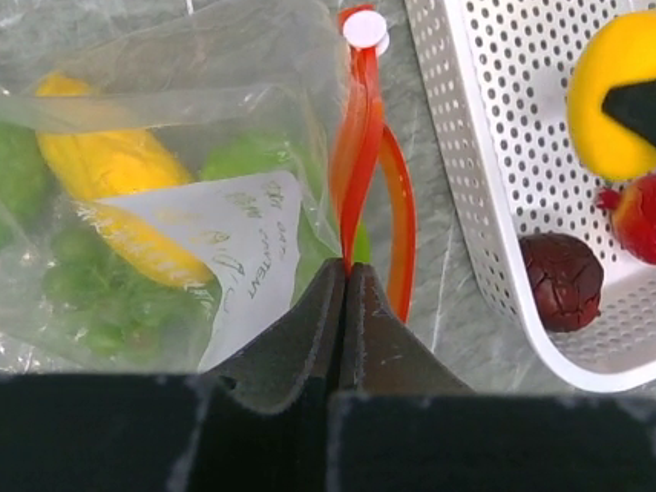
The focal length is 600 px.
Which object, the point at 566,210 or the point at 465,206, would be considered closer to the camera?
the point at 465,206

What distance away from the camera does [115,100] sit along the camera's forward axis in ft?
1.111

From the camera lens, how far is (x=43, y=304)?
33.0cm

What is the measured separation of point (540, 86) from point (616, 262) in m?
0.149

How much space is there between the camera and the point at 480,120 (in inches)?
11.78

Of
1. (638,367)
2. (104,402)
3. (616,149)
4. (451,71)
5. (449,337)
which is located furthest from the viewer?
(449,337)

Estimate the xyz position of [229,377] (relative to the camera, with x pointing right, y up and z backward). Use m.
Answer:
(-0.013, -0.017, -0.080)

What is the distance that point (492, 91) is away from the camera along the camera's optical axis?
1.295 ft

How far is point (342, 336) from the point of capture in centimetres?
10.3

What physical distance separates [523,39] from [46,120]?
0.997 feet

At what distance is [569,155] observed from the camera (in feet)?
1.386

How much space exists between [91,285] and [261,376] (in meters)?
0.274

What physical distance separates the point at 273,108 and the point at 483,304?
19.3cm

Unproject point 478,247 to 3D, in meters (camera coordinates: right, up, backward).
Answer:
(0.095, -0.001, -0.371)

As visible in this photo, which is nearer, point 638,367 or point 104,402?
point 104,402

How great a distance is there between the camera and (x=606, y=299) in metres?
0.432

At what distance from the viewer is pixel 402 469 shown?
0.103ft

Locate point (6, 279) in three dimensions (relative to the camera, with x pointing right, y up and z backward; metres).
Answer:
(-0.165, -0.017, -0.323)

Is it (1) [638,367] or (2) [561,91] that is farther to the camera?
(2) [561,91]

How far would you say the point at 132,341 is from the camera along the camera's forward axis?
1.106 ft

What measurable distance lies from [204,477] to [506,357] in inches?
16.09

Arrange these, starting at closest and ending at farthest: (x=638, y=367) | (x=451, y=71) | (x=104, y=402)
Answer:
(x=104, y=402) < (x=451, y=71) < (x=638, y=367)
